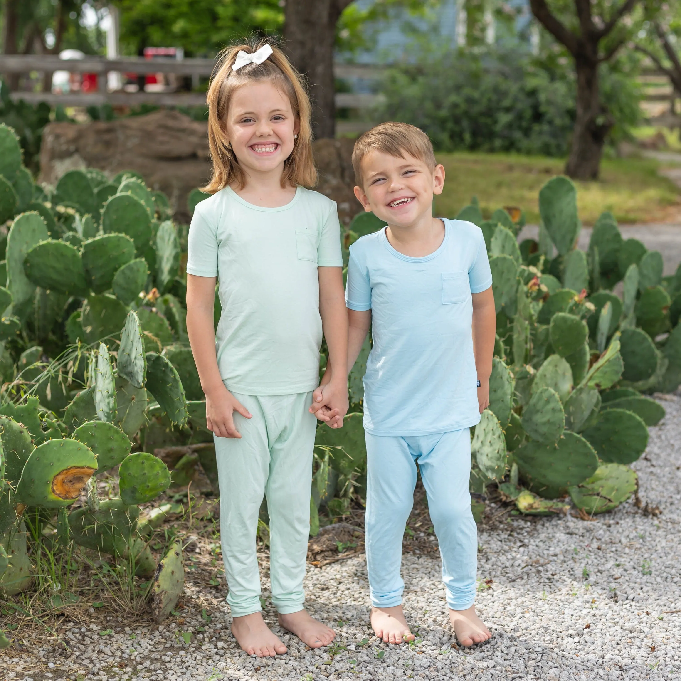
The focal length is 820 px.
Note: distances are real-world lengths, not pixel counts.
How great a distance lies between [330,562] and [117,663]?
763mm

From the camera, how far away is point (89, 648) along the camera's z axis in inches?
80.3

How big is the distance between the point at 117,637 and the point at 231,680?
13.5 inches

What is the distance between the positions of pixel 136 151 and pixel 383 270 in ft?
17.6

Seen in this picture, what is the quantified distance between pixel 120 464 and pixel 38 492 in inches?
10.4

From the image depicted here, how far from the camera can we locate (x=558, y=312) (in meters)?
3.34

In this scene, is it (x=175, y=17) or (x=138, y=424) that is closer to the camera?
(x=138, y=424)

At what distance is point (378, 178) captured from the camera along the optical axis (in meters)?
2.00

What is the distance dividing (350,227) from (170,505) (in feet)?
4.79

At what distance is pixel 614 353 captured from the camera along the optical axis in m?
3.08

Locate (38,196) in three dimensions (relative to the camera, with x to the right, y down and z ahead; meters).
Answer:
(-1.56, -0.75, 4.26)

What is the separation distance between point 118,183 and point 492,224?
6.52 feet

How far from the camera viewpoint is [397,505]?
209cm

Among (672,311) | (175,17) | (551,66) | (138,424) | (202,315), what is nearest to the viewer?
(202,315)

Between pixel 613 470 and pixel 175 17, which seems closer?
pixel 613 470

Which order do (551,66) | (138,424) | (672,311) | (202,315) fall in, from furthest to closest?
(551,66), (672,311), (138,424), (202,315)

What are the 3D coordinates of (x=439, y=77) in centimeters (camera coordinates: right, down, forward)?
(181, -483, 1514)

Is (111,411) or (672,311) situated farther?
(672,311)

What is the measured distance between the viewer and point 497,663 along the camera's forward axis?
2.03m

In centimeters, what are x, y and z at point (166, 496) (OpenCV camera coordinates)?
(-61, 54, 287)

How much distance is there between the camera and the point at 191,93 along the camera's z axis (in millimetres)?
16375

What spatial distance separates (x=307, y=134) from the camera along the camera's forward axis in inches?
81.0

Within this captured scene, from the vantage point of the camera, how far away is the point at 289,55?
6887mm
